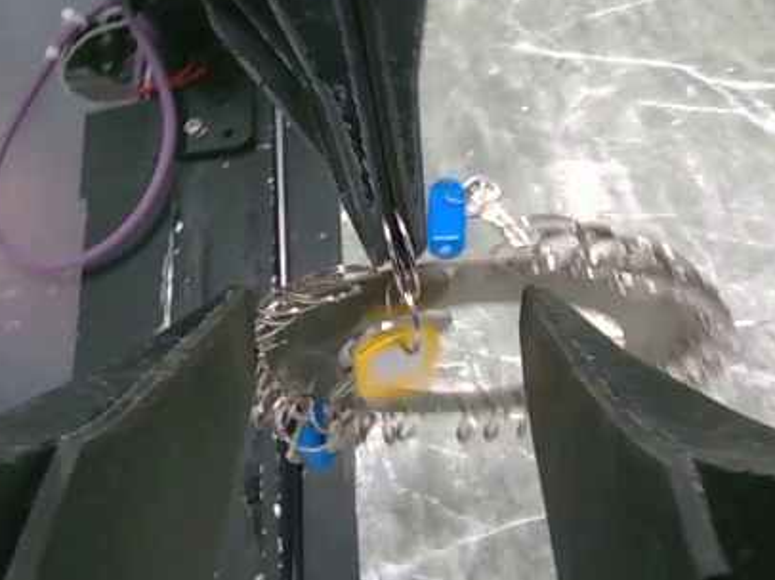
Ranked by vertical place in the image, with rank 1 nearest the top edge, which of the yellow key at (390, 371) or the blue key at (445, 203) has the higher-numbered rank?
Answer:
the yellow key
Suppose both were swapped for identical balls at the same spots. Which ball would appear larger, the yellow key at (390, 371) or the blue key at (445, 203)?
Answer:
the yellow key
